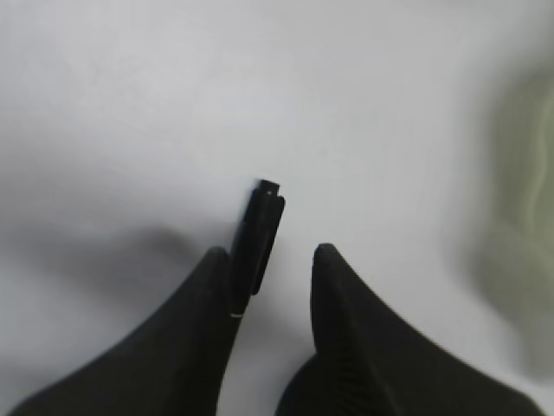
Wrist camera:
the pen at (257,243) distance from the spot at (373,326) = 7.8 centimeters.
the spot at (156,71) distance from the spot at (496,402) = 13.2 centimeters.
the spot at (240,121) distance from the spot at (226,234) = 4.2 centimeters.
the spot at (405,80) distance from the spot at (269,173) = 6.9 centimeters.
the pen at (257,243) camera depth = 15.3 centimeters.
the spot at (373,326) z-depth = 8.0 centimeters.
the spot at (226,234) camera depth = 15.7 centimeters.
